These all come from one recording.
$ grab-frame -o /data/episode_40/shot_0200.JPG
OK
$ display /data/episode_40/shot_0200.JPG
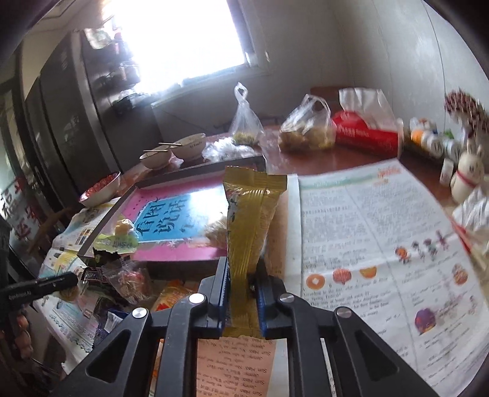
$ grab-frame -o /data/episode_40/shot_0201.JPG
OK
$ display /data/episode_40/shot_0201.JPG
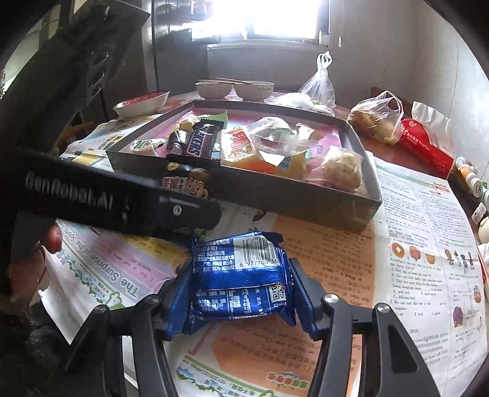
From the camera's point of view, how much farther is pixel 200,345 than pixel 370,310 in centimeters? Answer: approx. 2.6 cm
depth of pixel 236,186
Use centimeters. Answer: approx. 15.6 cm
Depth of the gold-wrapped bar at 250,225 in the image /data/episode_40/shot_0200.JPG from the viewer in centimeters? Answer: approx. 9.8 cm
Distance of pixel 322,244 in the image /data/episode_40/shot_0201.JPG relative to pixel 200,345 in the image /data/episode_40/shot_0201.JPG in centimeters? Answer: approx. 11.7 cm
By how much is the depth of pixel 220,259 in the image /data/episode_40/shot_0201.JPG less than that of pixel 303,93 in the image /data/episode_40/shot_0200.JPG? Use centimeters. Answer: 95.7 cm
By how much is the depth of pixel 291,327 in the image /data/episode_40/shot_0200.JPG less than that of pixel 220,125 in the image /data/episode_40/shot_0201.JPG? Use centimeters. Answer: 15.0 cm
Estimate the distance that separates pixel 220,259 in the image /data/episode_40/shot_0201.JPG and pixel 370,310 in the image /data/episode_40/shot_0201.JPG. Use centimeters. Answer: approx. 8.7 cm
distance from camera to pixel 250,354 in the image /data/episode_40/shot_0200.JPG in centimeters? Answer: approx. 12.2 cm
